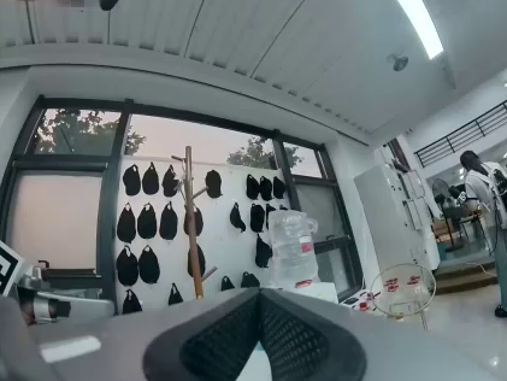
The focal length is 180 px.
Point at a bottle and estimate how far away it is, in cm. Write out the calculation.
Location: (292, 240)
Opposite edges: (272, 249), (313, 249)
Size in pixels = 313 - 272 = 41 px
Physical size: about 25.3 cm
Depth = focal length * physical size / size in pixels = 180 * 25.3 / 41 = 111.1 cm
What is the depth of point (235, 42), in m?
1.35
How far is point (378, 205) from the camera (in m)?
2.02
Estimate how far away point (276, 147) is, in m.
2.19
